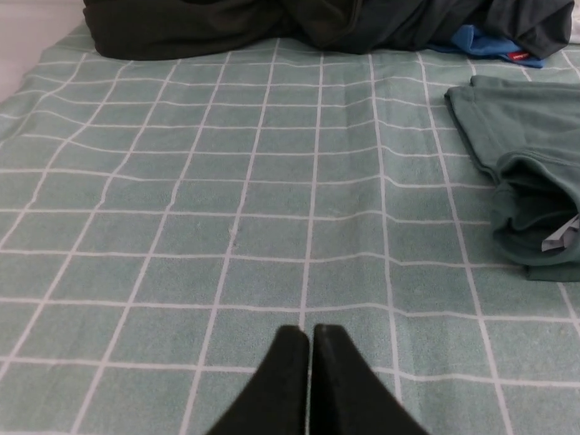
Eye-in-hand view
1. For this photo, is the surface at (446, 405) or the surface at (178, 141) closer to the camera?
A) the surface at (446, 405)
B) the surface at (178, 141)
A) the surface at (446, 405)
2. Tell me the distance from the camera to the surface at (229, 42).
A) 11.5 inches
B) 22.4 inches
B) 22.4 inches
3. From the camera, how far is the surface at (562, 367)?
A) 10.6 inches
B) 5.3 inches
A) 10.6 inches
4. What's the camera's distance to the surface at (562, 224)?
A) 11.9 inches
B) 16.9 inches
A) 11.9 inches
5. camera to the surface at (20, 108) longer than camera to the surface at (319, 231)?
A) No
B) Yes
B) Yes
6. What distance separates the surface at (229, 42) from the surface at (20, 108)?
A) 8.1 inches
B) 4.4 inches
A) 8.1 inches
